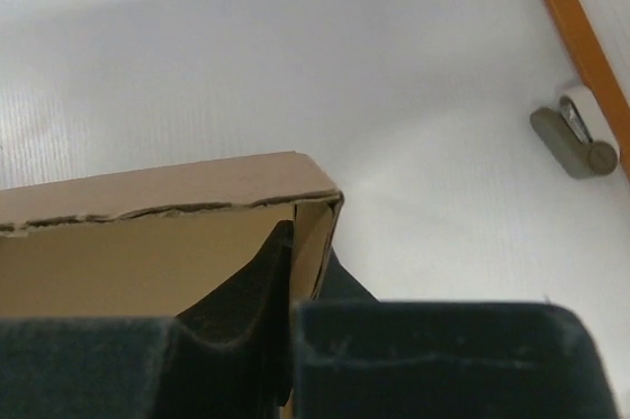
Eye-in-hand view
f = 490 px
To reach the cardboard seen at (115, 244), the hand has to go left.
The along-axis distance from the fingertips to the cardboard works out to 98 millimeters.
